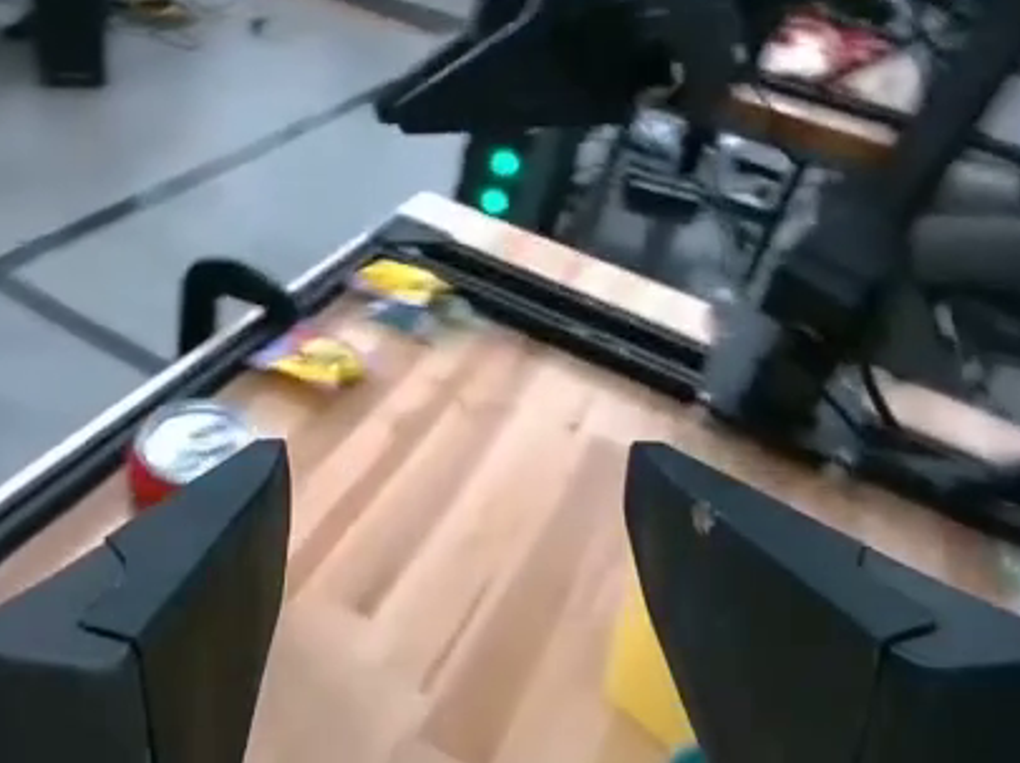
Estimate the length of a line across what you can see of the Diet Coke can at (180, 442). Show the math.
True span ≈ 5.5 cm
Opposite edges: (130, 475), (229, 411)
Span in the image = √((229 - 130)² + (475 - 411)²) = 118 px
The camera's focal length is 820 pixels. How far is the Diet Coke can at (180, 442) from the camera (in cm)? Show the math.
Depth = focal length × true span / span in the image = 820 × 5.5 / 118 = 38.2 cm
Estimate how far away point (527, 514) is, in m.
0.54
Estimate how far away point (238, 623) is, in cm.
8.1
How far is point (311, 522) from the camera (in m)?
0.51
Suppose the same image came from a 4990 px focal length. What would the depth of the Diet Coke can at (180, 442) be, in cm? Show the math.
Depth = focal length × true span / span in the image = 4990 × 5.5 / 118 = 232.6 cm
